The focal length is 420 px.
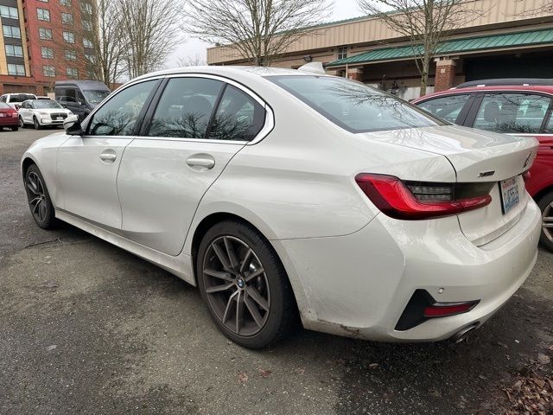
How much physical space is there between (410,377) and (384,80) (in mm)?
16824

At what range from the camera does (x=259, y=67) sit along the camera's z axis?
9.67 ft

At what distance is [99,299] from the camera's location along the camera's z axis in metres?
3.10

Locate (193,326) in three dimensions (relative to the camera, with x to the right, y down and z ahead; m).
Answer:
(-0.54, 0.77, 2.76)

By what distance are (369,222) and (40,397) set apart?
183cm

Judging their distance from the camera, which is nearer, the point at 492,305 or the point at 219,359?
the point at 492,305

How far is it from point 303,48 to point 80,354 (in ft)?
65.5

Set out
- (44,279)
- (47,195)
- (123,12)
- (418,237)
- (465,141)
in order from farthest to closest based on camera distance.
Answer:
(123,12), (47,195), (44,279), (465,141), (418,237)

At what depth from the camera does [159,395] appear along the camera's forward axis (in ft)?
7.00

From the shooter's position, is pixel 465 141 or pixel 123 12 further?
pixel 123 12

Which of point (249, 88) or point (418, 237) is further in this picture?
point (249, 88)

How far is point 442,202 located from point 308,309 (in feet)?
2.74

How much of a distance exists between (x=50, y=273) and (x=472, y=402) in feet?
10.5

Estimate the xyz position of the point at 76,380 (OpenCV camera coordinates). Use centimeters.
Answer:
(-105, 91, 223)

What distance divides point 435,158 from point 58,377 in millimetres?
2199

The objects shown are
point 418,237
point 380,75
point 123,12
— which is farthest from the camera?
point 123,12

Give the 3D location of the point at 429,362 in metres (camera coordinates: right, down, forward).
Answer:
(0.86, 0.88, 2.39)

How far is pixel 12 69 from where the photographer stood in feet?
206

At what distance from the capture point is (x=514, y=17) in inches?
534

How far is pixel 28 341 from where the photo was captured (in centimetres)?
256

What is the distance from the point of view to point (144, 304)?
3.04m

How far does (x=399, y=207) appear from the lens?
1.78m

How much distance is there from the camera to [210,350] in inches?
98.3
